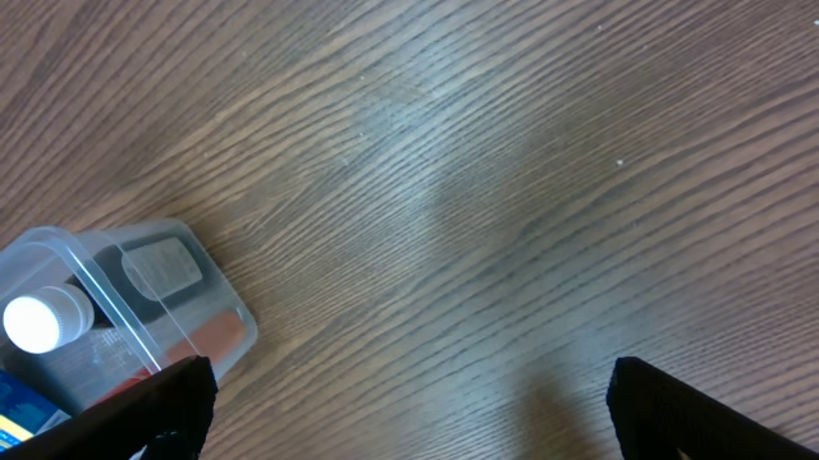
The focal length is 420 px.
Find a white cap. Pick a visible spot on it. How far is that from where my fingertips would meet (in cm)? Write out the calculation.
Where the fingertips would meet: at (404, 380), depth: about 9.5 cm
White cap: at (49, 314), depth: about 19.7 cm
Ahead = object depth - fingertip depth = 19.7 - 9.5 = 10.2 cm
Right of the fingertips: about -17.1 cm
Down from the fingertips: about 0.7 cm
Distance = sqrt(ahead^2 + right^2 + down^2) = sqrt(10.2^2 + (-17.1)^2 + 0.7^2) = 19.9 cm
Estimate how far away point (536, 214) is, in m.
0.262
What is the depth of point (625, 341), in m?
0.270
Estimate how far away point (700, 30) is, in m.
0.226
